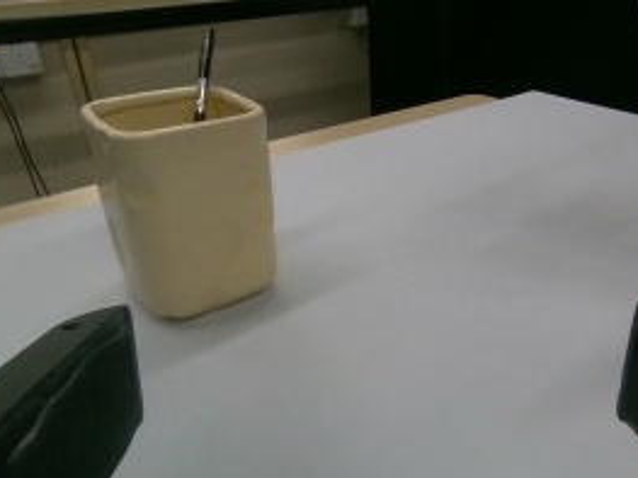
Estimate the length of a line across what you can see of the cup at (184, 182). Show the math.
Actual size ≈ 13.2 cm
Opposite edges: (170, 91), (204, 312)
Size in pixels = √((204 − 170)² + (312 − 91)²) = 224 px
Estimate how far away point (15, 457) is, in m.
0.061
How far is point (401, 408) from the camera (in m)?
0.243
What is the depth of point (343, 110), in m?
1.947
